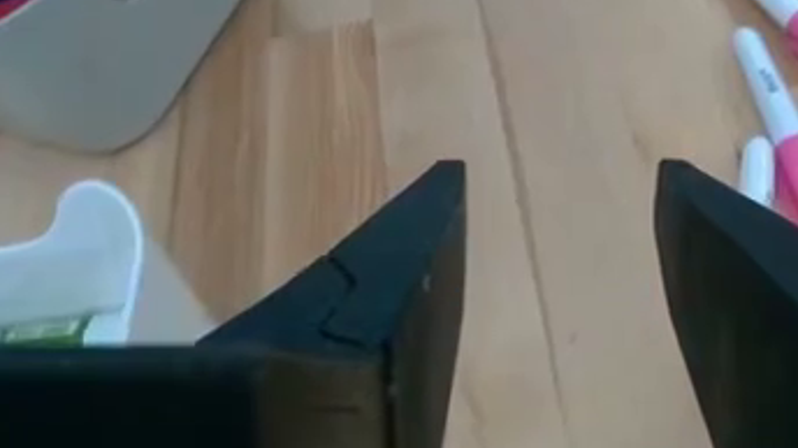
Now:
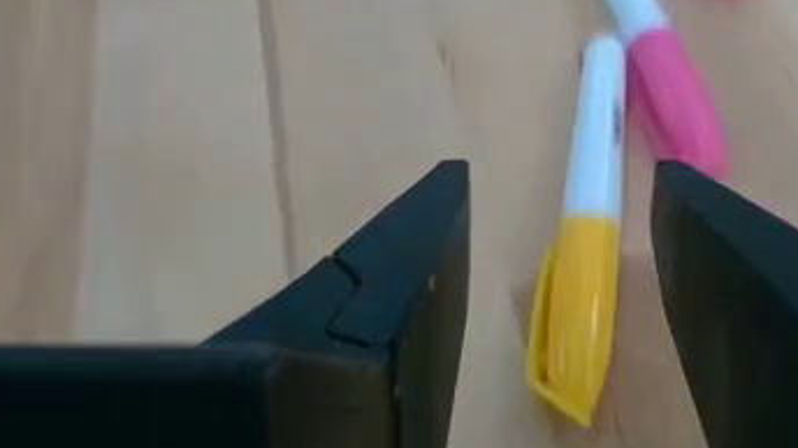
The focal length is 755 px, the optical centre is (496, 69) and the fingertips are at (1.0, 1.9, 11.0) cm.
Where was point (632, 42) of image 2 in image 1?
[779, 144]
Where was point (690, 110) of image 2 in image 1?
out of view
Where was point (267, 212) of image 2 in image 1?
[524, 278]
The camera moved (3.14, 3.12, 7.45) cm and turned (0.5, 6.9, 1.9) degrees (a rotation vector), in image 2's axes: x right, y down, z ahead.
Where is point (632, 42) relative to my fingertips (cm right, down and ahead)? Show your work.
Match in image 1: (779, 144)
Lens distortion: small
Corrected for the turn = (779, 144) rotated by (-0.5, -6.9, -1.9) degrees = (682, 140)
Shift in y = 140 - 42 = 98 px
Pixels from centre = 140 - 69 = 71 px
Depth = (focal length · move down - pixels from centre · move ahead) / shift = (755 · 3.12 - 71 · 7.45) / 98 = (2355.6 - 528.95) / 98 = 1826.65 / 98 = 18.6 cm
Right of the camera = (x - centre x) · depth / focal length = (632 - 496) · 18.6 / 755 = 3.4 cm
Down from the camera = (y - centre y) · depth / focal length = (42 - 69) · 18.6 / 755 = -0.7 cm
From the fingertips = (right, down, depth) - fingertips = (3.4, -0.7, 18.6) - (1.0, 1.9, 11.0) = (2.4, -2.6, 7.6) cm
Between the fingers? no
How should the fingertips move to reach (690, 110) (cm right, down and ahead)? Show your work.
Match in image 1: out of view, so can't triangulate
Depth ≈ 16.6 cm
Right of the camera = (x - centre x) · depth / focal length = (690 - 496) · 16.6 / 755 = 4.3 cm
Down from the camera = (y - centre y) · depth / focal length = (110 - 69) · 16.6 / 755 = 0.9 cm
From the fingertips = (right, down, depth) - fingertips = (4.3, 0.9, 16.6) - (1.0, 1.9, 11.0) = (3.3, -1.0, 5.6) cm
Between the fingers? no
